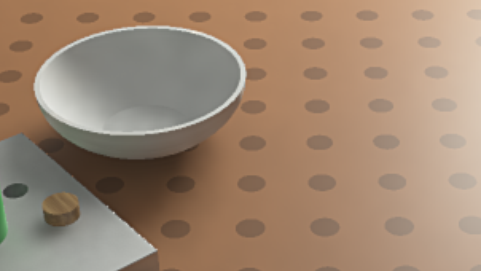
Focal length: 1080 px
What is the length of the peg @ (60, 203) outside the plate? 10 millimeters
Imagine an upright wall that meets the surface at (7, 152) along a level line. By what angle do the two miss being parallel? 90 deg
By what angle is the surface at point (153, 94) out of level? 30 deg
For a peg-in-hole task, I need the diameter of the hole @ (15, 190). 17 millimeters
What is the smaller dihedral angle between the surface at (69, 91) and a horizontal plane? 48 deg
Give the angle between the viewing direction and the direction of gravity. 56 deg
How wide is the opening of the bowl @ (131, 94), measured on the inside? 146 millimeters
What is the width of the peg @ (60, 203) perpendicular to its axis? 23 millimeters
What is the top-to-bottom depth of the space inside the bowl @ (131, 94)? 46 millimeters
